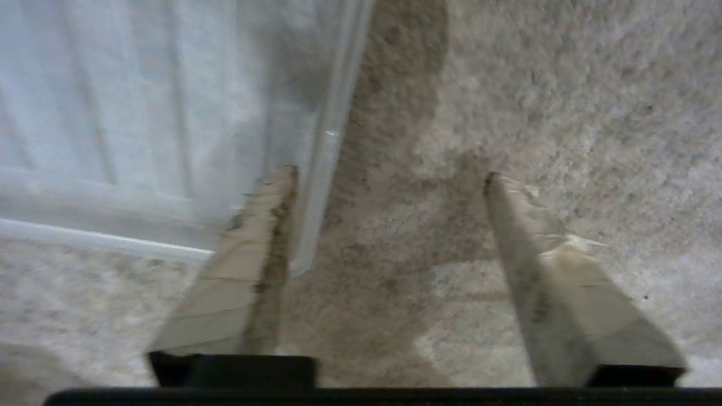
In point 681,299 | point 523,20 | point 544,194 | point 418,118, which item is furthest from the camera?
point 681,299

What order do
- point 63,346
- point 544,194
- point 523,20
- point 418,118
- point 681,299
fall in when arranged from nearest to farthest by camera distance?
point 523,20 → point 418,118 → point 544,194 → point 681,299 → point 63,346

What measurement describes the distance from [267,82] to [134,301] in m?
0.18

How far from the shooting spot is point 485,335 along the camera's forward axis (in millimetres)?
241

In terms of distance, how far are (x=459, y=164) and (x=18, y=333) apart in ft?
1.06

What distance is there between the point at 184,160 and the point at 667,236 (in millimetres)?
234

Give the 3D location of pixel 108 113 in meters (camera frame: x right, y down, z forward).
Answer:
(-0.100, -0.036, 0.141)

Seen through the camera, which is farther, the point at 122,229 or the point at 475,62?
the point at 122,229

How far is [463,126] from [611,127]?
5.9 cm

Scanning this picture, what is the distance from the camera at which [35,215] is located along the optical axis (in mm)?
179

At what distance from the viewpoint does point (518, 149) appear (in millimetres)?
148

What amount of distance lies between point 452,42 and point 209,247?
0.496ft

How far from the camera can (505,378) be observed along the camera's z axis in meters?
0.28

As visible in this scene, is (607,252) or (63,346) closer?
(607,252)

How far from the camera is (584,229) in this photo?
176 millimetres

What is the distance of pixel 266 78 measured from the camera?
0.13m

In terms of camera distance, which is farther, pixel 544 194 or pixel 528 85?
pixel 544 194

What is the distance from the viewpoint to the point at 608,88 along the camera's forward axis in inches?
5.17

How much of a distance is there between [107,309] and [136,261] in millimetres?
63

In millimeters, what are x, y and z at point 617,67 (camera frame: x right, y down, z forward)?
(91, -49, 126)

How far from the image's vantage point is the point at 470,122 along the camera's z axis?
0.464ft

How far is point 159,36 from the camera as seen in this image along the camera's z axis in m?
0.12

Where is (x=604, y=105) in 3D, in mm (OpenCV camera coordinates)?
(92, -38, 135)
